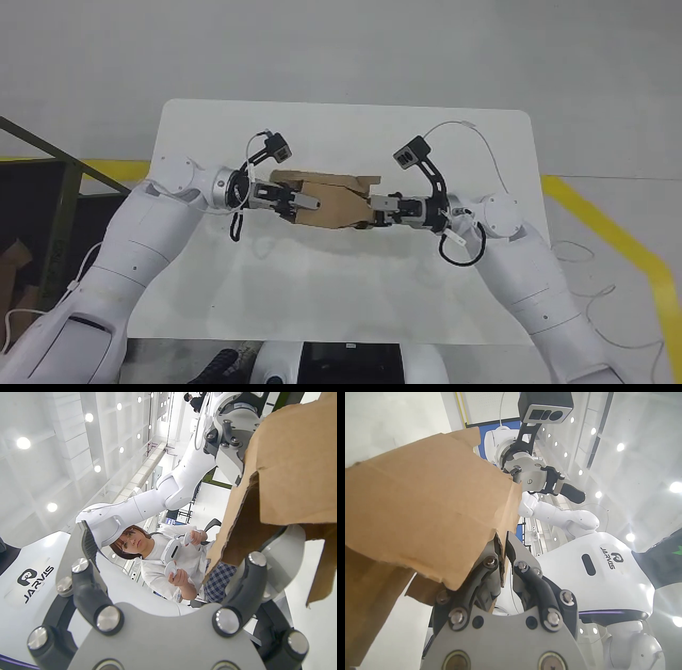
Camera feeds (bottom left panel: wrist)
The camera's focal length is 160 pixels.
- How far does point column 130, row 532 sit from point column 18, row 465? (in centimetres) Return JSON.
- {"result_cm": 405.6}
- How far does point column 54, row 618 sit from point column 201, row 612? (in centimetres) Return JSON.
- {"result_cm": 6.5}
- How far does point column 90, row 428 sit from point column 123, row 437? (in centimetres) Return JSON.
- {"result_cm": 122.3}
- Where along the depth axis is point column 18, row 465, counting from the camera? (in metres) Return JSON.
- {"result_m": 3.166}
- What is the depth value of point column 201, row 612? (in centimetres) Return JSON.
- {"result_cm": 6.4}
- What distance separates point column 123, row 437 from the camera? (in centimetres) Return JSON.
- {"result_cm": 510.1}
